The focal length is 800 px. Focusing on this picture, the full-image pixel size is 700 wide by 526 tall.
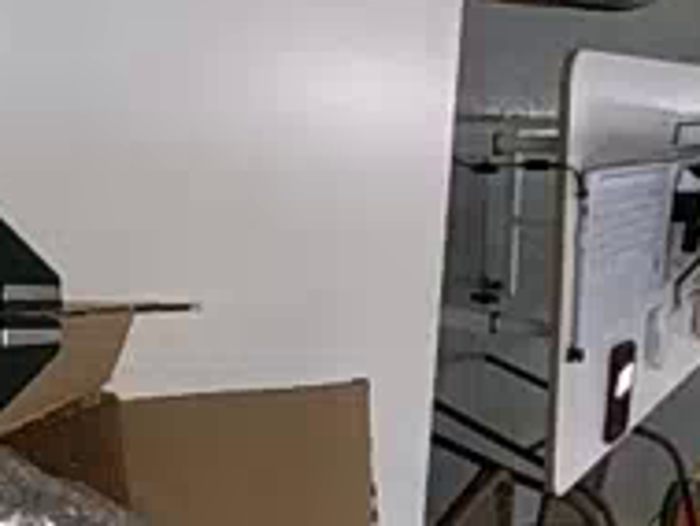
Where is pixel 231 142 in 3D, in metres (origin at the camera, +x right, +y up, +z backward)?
(-0.056, 0.057, -0.392)

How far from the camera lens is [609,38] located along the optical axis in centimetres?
292.6

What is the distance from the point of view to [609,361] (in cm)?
117.1

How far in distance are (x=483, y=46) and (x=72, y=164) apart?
204.3cm

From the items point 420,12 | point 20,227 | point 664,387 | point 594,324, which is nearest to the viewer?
point 20,227

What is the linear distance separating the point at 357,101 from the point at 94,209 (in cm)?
18.1

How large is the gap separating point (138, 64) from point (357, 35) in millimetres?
150

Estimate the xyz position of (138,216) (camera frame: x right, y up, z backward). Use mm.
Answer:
(-91, 20, -355)

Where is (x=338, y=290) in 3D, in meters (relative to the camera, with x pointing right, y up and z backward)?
(-0.006, -0.017, -0.470)

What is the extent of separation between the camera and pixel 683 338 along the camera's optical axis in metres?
1.483

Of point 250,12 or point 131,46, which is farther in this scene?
point 250,12

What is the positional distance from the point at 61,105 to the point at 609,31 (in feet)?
9.543

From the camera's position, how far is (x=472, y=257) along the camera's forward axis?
2.234m

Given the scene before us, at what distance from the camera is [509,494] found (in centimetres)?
158.3

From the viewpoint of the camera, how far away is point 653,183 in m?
1.215

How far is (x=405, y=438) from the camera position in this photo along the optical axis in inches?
21.51

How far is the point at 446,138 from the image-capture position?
1.766 feet

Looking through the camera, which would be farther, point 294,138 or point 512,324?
point 512,324

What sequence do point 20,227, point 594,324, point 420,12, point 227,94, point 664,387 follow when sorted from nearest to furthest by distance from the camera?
1. point 20,227
2. point 227,94
3. point 420,12
4. point 594,324
5. point 664,387

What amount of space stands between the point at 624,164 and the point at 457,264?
110.4 centimetres

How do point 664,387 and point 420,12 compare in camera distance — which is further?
point 664,387

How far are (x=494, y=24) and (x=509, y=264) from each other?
67.7cm

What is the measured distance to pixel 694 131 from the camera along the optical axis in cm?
134.3
